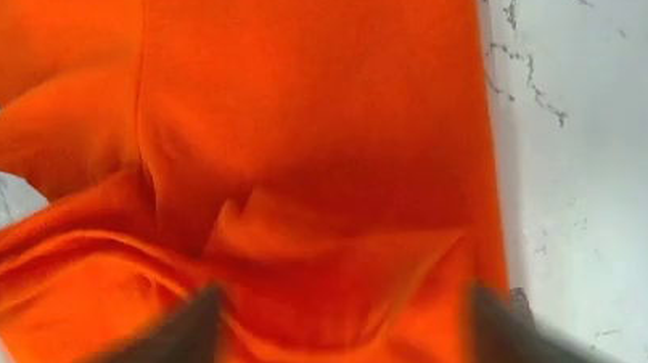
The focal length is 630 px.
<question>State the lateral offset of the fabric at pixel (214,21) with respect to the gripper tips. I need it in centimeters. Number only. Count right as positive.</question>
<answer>-4.2</answer>
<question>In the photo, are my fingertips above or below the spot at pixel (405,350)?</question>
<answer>above</answer>
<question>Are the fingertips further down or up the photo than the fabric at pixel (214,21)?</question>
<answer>down</answer>
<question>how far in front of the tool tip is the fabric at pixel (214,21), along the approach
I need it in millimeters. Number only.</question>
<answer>99</answer>
